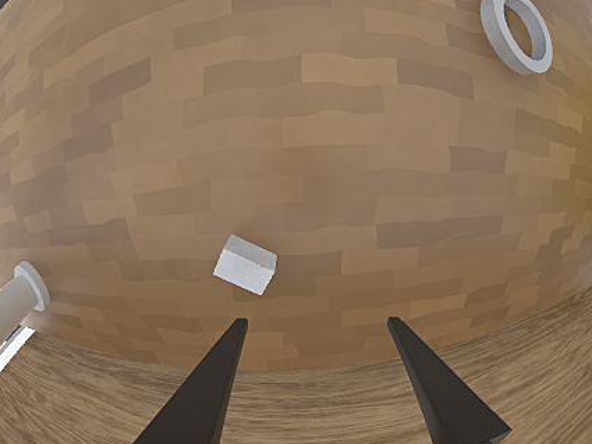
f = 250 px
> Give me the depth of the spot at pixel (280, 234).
Maybe 22.5 centimetres.
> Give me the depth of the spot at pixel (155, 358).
Maybe 29.2 centimetres.
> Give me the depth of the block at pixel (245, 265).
Maybe 20.0 centimetres.
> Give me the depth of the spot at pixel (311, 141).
Maybe 19.7 centimetres.
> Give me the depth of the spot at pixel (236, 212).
Maybe 21.7 centimetres.
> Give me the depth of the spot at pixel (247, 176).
Maybe 20.6 centimetres.
